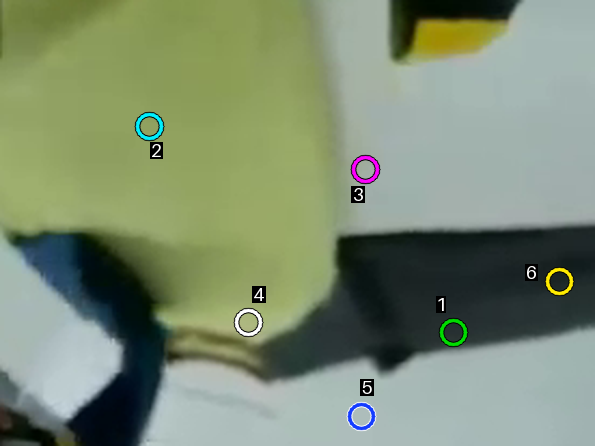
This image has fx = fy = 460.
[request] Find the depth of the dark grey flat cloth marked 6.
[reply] Approximately 26.0 cm.
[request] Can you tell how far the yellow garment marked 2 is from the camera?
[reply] Approximately 24.1 cm.
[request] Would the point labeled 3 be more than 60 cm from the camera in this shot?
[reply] No.
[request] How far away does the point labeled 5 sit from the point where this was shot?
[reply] Approximately 49.9 cm.
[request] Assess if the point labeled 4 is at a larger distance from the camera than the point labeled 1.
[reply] Yes.
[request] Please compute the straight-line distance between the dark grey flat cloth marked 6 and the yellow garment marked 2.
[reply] Approximately 26.7 cm.
